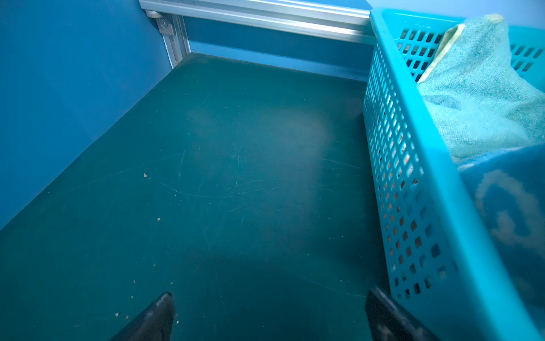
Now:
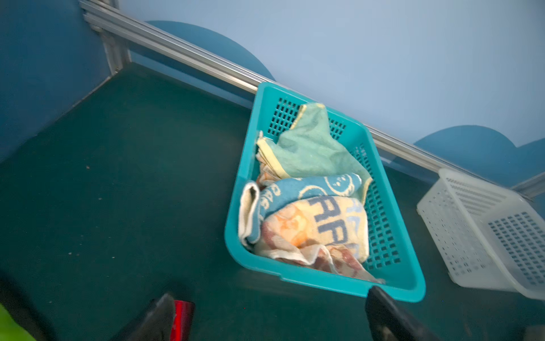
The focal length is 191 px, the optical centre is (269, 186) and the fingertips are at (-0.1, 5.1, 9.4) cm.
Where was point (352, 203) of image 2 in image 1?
out of view
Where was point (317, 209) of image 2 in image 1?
out of view
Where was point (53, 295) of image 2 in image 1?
out of view
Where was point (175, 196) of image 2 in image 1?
[261, 208]
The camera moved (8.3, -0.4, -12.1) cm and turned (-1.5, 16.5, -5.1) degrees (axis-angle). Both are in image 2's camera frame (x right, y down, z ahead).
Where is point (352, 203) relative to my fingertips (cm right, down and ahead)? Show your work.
Match in image 1: out of view, so can't triangulate
Depth ≈ 29.0 cm
Right of the camera = (x − centre x) × depth / focal length = (352 − 269) × 29.0 / 191 = 12.6 cm
Down from the camera = (y − centre y) × depth / focal length = (203 − 186) × 29.0 / 191 = 2.6 cm
Offset = (right, down, depth) − fingertips = (12.6, 2.6, 29.0) − (-0.1, 5.1, 9.4) = (12.7, -2.5, 19.6) cm
Is that point where the fingertips would close? no
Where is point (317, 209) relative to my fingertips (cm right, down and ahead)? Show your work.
Match in image 1: out of view, so can't triangulate
Depth ≈ 26.3 cm
Right of the camera ≈ 6.6 cm
Down from the camera ≈ 3.0 cm
Offset = (right, down, depth) − fingertips = (6.6, 3.0, 26.3) − (-0.1, 5.1, 9.4) = (6.7, -2.1, 16.9) cm
Is that point where the fingertips would close? no
